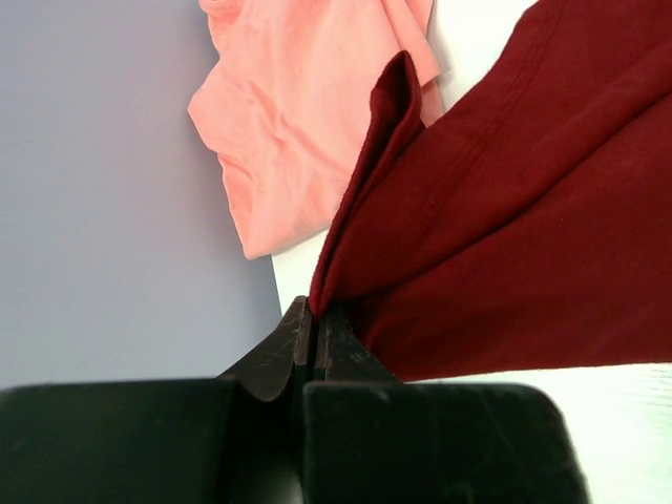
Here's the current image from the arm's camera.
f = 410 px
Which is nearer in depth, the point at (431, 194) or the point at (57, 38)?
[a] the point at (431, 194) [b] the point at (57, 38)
[a]
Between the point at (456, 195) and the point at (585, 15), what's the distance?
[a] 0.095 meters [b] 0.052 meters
[a]
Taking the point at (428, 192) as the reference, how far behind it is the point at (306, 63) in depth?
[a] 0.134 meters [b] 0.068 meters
[a]
